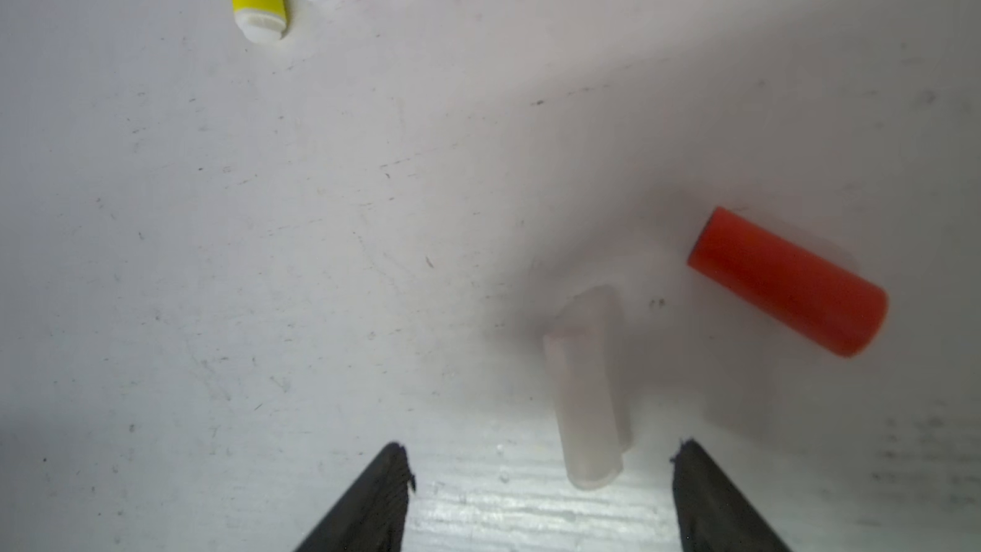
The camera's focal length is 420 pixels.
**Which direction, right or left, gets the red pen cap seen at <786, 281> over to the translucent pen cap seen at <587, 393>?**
Left

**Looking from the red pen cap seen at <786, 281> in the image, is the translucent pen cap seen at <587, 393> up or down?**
Down

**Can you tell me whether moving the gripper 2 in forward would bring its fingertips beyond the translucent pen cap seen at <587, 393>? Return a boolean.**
True

